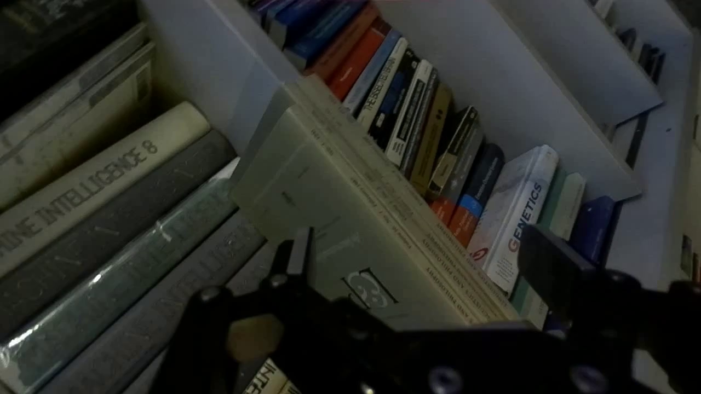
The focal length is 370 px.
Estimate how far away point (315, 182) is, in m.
0.265
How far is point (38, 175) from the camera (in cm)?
32.3
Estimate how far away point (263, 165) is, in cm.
29.8
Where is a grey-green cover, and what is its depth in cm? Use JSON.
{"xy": [62, 331], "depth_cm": 28.2}
